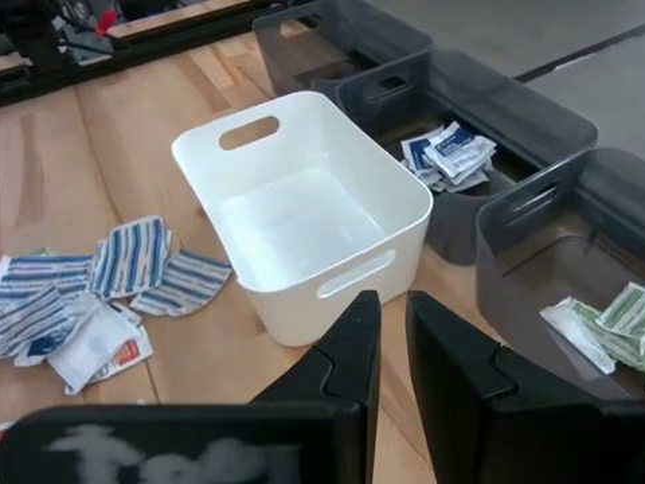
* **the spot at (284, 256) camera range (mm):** 368
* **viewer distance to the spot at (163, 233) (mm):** 402
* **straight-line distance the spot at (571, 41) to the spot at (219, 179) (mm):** 2682
